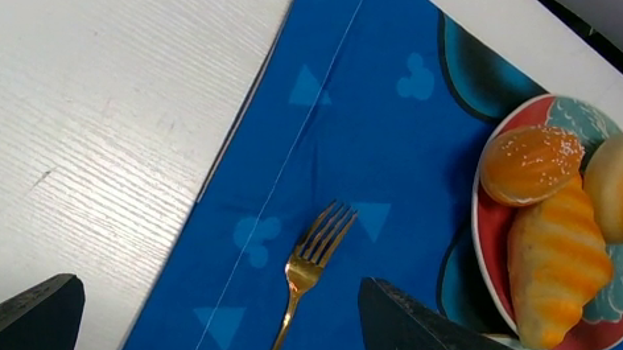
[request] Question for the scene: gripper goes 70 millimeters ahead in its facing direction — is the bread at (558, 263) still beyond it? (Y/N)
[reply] Y
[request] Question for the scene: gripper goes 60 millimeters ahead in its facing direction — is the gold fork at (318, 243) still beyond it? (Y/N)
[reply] Y
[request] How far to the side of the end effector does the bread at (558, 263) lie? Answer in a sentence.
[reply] Lining my fingers up with the bread at (558, 263) takes a sideways move of 234 millimeters to the right.
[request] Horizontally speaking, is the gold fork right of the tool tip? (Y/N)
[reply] Y
